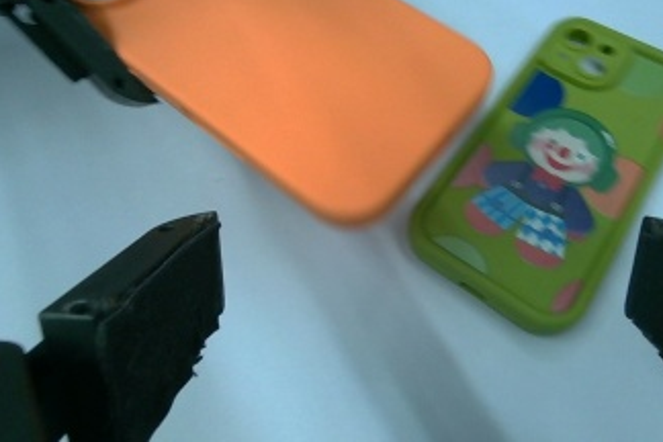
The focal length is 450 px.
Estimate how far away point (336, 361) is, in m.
0.171
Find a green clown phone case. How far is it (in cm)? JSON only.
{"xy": [522, 215], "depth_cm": 18.1}
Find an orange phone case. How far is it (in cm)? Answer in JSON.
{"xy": [330, 82], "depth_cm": 13.0}
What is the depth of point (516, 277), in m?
0.170
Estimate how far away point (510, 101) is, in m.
0.206
